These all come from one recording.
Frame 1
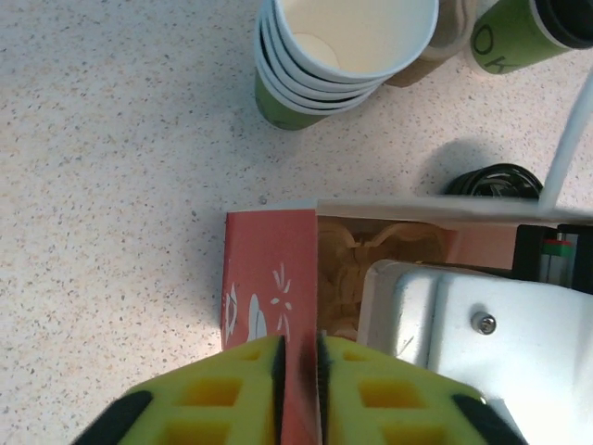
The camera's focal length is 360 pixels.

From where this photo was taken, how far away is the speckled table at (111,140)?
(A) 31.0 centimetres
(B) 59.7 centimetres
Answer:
(A) 31.0 centimetres
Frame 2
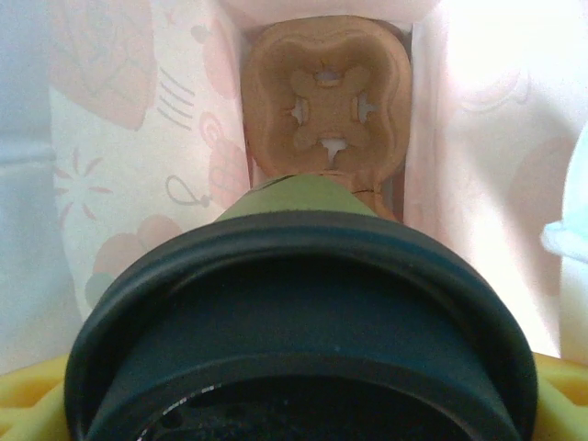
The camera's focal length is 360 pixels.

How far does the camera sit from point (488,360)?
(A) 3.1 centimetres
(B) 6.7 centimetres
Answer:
(B) 6.7 centimetres
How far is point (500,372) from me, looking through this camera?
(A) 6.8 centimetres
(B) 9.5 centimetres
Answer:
(A) 6.8 centimetres
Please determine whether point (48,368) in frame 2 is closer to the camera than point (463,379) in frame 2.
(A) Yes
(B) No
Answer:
(B) No
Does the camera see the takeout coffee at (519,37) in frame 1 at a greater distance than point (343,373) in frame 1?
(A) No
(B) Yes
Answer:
(B) Yes
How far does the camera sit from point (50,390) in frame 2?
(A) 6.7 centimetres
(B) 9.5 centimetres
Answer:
(A) 6.7 centimetres
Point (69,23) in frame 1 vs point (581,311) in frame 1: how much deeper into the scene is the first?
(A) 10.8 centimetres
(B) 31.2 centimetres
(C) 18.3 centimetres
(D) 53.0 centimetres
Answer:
(C) 18.3 centimetres
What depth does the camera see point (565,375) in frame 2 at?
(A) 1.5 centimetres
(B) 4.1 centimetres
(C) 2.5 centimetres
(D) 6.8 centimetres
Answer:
(D) 6.8 centimetres
